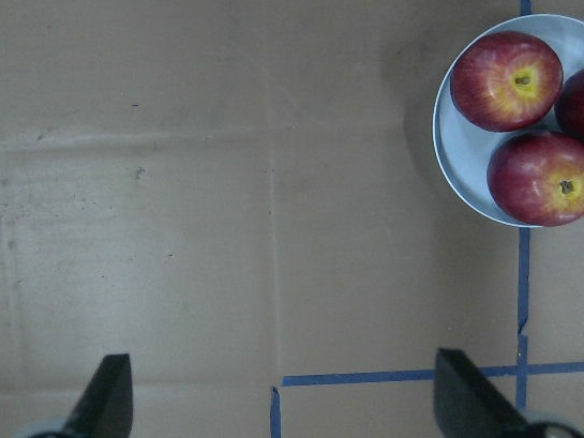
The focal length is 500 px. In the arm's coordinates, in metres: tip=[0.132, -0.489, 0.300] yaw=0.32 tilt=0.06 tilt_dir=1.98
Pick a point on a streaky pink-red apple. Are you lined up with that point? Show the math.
Streaky pink-red apple: at (506, 79)
Spot straight below the gripper: (261, 234)
Gap right in the image: about 0.184 m
Gap up in the image: about 0.124 m
Image right, in the arm's axes = (cos(yaw), sin(yaw)) = (cos(0.32), sin(0.32)) = (0.949, 0.315)
Image up, in the arm's axes = (-sin(yaw), cos(yaw)) = (-0.315, 0.949)
Move = gap right * image right + gap up * image up = 0.184 * (0.949, 0.315) + 0.124 * (-0.315, 0.949) = (0.136, 0.176) m
New position = tip + move = (0.132, -0.489) + (0.136, 0.176) = (0.268, -0.313) m
Distance to move = sqrt(0.136^2 + 0.176^2) = 0.222 m
Lined up (within 0.02 m)? 0.222 >= 0.02, so no
